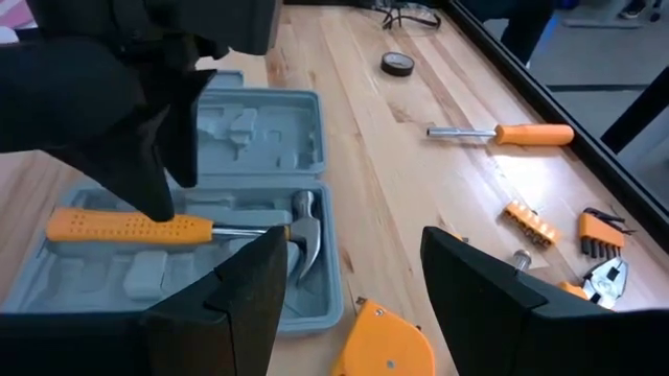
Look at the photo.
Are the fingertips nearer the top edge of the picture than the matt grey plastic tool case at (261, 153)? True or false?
False.
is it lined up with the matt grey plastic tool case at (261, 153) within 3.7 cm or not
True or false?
false
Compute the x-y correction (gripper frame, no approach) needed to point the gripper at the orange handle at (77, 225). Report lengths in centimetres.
Shift 18.6 cm left and 5.1 cm down.
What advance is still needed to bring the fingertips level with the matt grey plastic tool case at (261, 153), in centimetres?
Around 21.4 cm to go.
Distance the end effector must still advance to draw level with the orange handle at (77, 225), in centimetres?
Roughly 11.2 cm ahead of the tips.
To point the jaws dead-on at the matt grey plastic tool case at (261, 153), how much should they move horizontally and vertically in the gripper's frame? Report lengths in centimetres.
Move 7.7 cm left and 2.7 cm down.
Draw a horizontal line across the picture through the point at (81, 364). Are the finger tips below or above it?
The finger tips appear above the point at (81, 364) in the picture.
